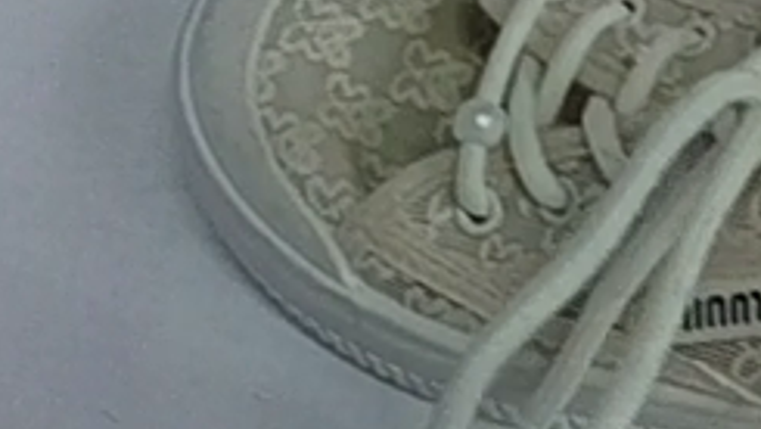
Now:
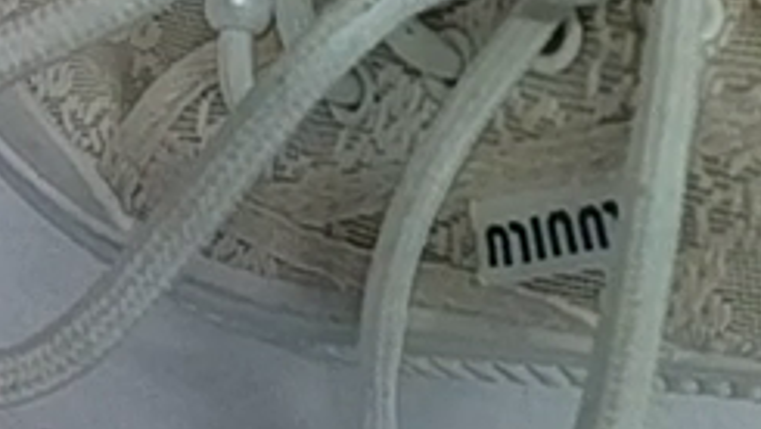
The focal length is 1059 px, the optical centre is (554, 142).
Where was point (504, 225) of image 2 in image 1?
[673, 304]
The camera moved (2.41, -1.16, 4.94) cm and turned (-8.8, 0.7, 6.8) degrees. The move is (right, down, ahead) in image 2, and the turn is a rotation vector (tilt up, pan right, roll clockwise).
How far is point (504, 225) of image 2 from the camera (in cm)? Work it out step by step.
Same point in image 1: (673, 304)
Lens distortion: small
Without the rotation = (673, 304) rotated by (8.8, -0.7, -6.8) degrees = (667, 126)
Parallax in x = 667 - 504 = 163 px
Pixels from centre = 667 - 554 = 113 px
Depth = (focal length * move right - pixels from centre * move ahead) / parallax = (1059 * 2.41 - 113 * 4.94) / 163 = (2552.19 - 558.22) / 163 = 1993.97 / 163 = 12.2 cm
